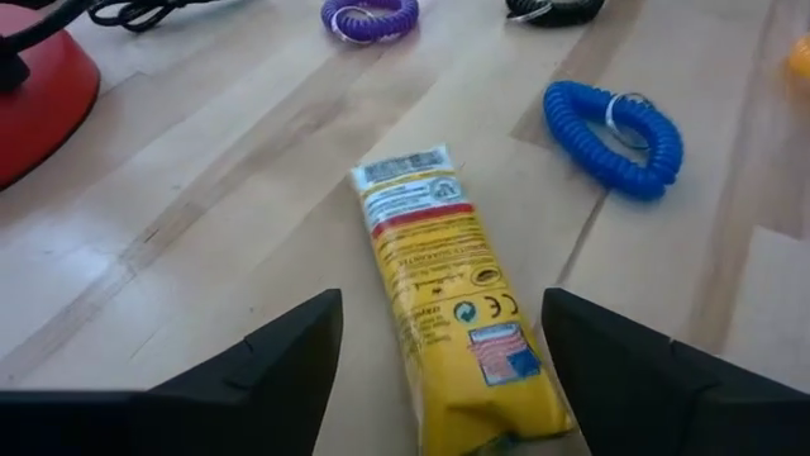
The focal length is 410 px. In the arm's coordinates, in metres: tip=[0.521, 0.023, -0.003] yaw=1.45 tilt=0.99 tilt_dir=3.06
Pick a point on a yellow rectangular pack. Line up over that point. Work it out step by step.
Yellow rectangular pack: pixel (449, 316)
Where the gripper would land: (446, 303)
Offset right in the picture ≈ 0.000 m
Offset up in the picture ≈ -0.007 m
Picture right, in the arm's axes = (cos(yaw), sin(yaw)) = (cos(1.45), sin(1.45)) = (0.121, 0.993)
Picture up, in the arm's axes = (-sin(yaw), cos(yaw)) = (-0.993, 0.121)
Move = offset right × picture right + offset up × picture up = 0.000 × (0.121, 0.993) + (-0.007) × (-0.993, 0.121) = (0.007, -0.001) m
New position = tip + move = (0.521, 0.023) + (0.007, -0.001) = (0.528, 0.022) m
Distance to move = √(0.007² + (-0.001)²) = 0.007 m
Lined up to begin with (within 0.02 m)? 0.007 < 0.02, so yes
